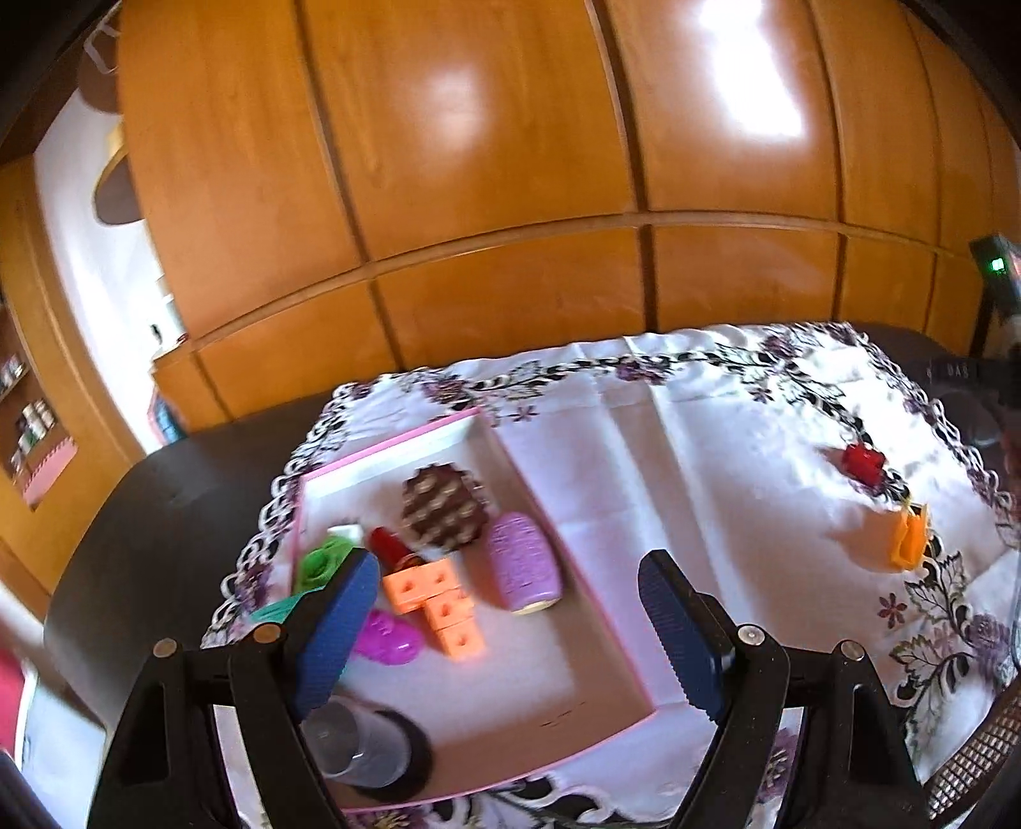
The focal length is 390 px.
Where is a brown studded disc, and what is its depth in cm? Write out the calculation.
Pixel: (439, 507)
Edge pixels: (427, 466), (461, 548)
Size in the image = √((461 − 427)² + (548 − 466)²) = 89 px
Actual size ≈ 6.2 cm
Distance from the camera = focal length × actual size ÷ size in the image = 390 × 6.2 ÷ 89 = 27.2 cm
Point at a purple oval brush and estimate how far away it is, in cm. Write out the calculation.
Pixel: (523, 560)
Edge pixels: (492, 574), (553, 550)
Size in the image = √((553 − 492)² + (574 − 550)²) = 66 px
Actual size ≈ 4.0 cm
Distance from the camera = focal length × actual size ÷ size in the image = 390 × 4.0 ÷ 66 = 23.6 cm
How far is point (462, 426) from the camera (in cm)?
36.6
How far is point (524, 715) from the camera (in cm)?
17.5
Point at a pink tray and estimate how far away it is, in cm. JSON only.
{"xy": [613, 644], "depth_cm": 18.0}
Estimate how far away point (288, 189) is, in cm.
38.7
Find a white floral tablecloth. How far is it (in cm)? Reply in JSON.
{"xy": [701, 446], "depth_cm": 31.5}
